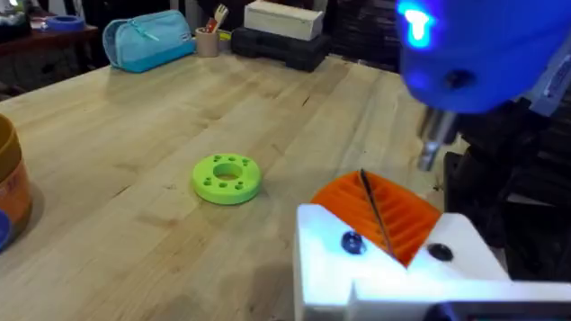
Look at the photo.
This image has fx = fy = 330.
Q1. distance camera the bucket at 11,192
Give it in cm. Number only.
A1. 30.5

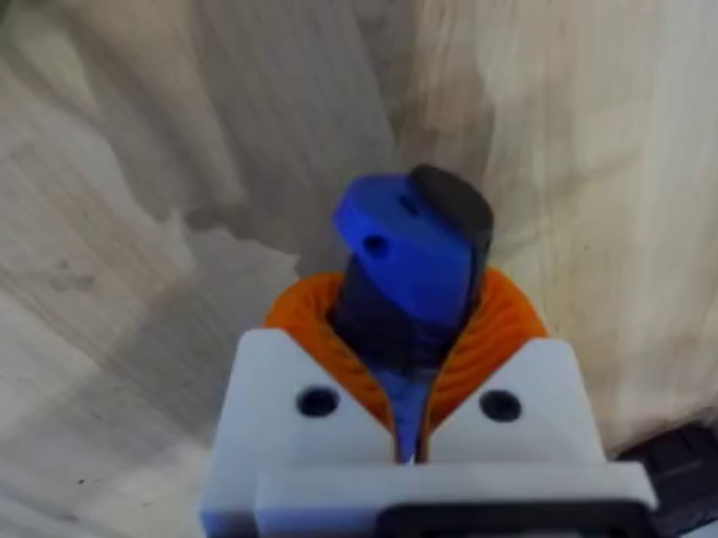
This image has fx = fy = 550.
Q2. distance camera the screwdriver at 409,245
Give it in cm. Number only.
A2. 15.5

